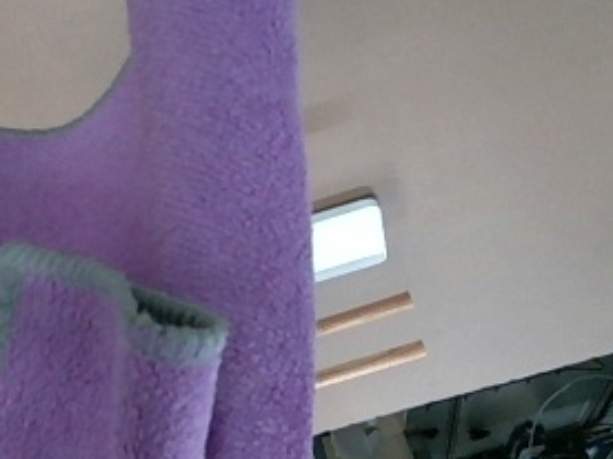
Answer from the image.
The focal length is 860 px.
Q1. Is the point at (x=249, y=127) more remote from the camera than the purple cloth at (x=134, y=371)? Reply YES or NO.
A1. YES

Q2. 500 millimetres — is the point at (x=429, y=58) closer than that to the camera? Reply YES or NO.
A2. NO

Q3. how far away is the point at (x=407, y=29) from the camera in this shot
Use millimetres. Leave out the unit.
A3. 607

Q4. How far back from the lens is the point at (x=118, y=107) (millimetres)? Leave out the unit.
A4. 168

